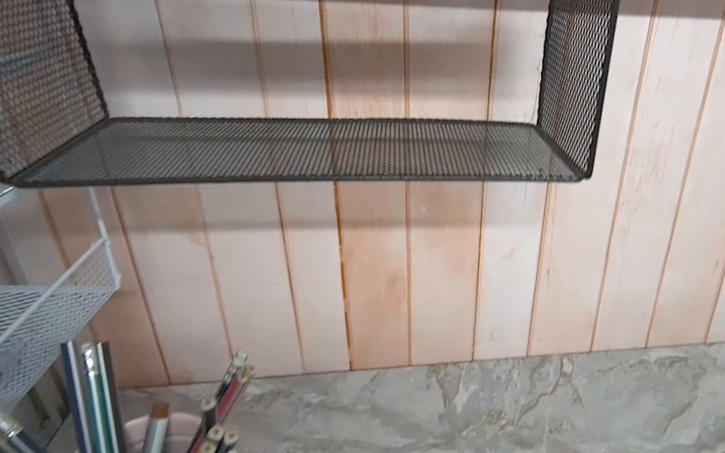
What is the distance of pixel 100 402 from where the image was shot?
1.049 feet

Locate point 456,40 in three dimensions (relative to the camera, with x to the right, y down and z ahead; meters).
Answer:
(0.080, -0.145, 0.381)

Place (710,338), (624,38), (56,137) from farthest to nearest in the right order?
(710,338) > (624,38) > (56,137)

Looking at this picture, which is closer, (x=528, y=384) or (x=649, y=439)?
(x=649, y=439)

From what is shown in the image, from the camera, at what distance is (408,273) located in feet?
1.561

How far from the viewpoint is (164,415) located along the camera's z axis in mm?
325

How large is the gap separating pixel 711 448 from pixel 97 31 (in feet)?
1.971

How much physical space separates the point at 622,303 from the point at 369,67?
356 mm

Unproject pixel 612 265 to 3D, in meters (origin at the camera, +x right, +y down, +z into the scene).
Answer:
(0.267, 0.039, 0.457)

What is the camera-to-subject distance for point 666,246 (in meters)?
0.444

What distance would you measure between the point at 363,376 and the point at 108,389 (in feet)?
0.768

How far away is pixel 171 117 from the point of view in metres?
0.401

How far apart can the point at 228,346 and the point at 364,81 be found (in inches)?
11.51

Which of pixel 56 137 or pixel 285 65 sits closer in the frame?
pixel 56 137

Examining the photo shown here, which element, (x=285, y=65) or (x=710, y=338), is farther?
(x=710, y=338)

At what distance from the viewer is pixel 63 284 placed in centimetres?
35.8

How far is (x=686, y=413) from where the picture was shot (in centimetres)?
39.8

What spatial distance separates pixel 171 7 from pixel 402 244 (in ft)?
0.850

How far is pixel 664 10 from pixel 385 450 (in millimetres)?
432

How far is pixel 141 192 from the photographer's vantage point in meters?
0.460

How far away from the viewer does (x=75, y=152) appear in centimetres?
33.4

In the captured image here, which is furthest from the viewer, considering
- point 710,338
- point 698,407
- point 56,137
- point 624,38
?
point 710,338

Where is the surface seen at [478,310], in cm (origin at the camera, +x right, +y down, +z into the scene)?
(12.7, 8.5, 48.9)
